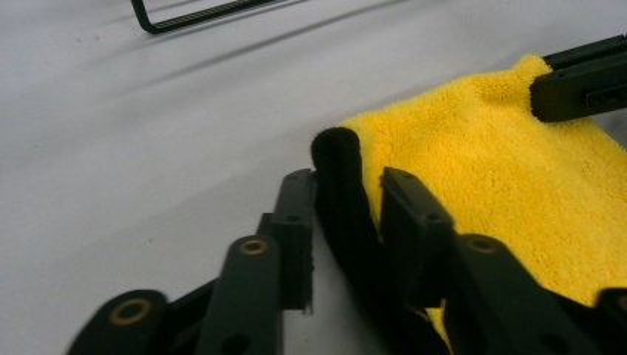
Query: What distance is pixel (303,48) from the camera at?
Options: 8.6 centimetres | 16.0 centimetres
Result: 16.0 centimetres
Query: I'd like to know the distance between pixel (303,48) and pixel (305,184).
Options: 17.1 centimetres | 9.5 centimetres
Result: 9.5 centimetres
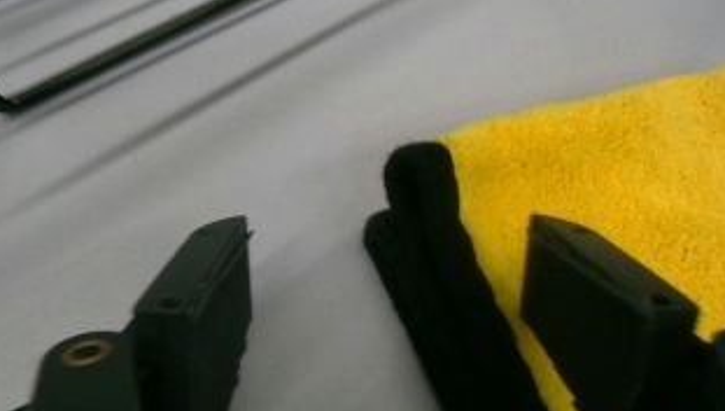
Query: What distance is pixel (173,398) from the camera at?
Options: 12.7 centimetres | 6.3 centimetres
Result: 6.3 centimetres
Query: I'd like to know the distance between pixel (465,75) and pixel (604,96).
Options: 4.1 centimetres | 7.3 centimetres | 12.9 centimetres | 2.3 centimetres
Result: 4.1 centimetres
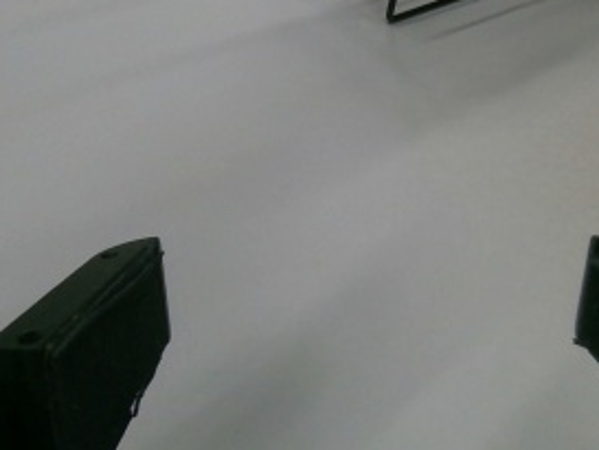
Query: What distance is pixel (417,27) from the camera at?
Options: 8.3 centimetres | 15.4 centimetres | 52.8 centimetres | 28.5 centimetres
Result: 28.5 centimetres
Query: I'd like to know the distance between pixel (407,97) and pixel (450,165).
Options: 3.0 centimetres | 4.9 centimetres
Result: 4.9 centimetres
